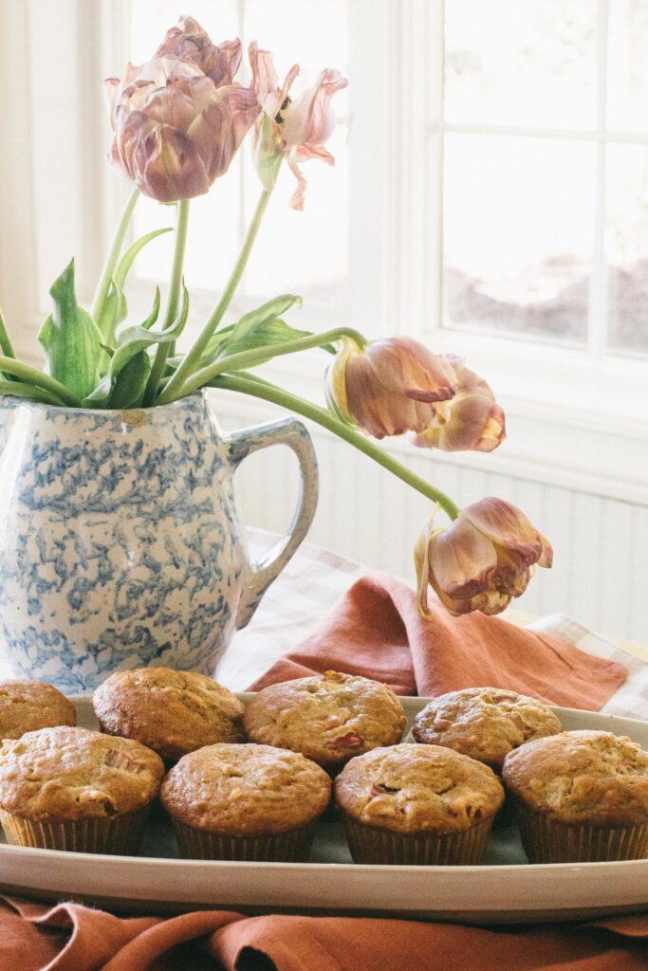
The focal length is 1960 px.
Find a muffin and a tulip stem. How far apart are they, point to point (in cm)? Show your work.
Muffin: at (246, 803), depth ≈ 86.8 cm
Tulip stem: at (337, 430), depth ≈ 95.8 cm
Offset in the image plane ≈ 17.3 cm
Depth offset = 95.8 - 86.8 = 9.0 cm
Straight-line distance = sqrt(offset in the image plane^2 + depth offset^2) = sqrt(17.3^2 + 9.0^2) = 19.5 cm
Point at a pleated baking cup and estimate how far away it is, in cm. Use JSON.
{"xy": [417, 846], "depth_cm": 87.2}
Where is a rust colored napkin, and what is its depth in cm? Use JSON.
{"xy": [445, 651], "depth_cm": 109.7}
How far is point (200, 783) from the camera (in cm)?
87.8
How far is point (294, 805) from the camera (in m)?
0.87
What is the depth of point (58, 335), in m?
1.02
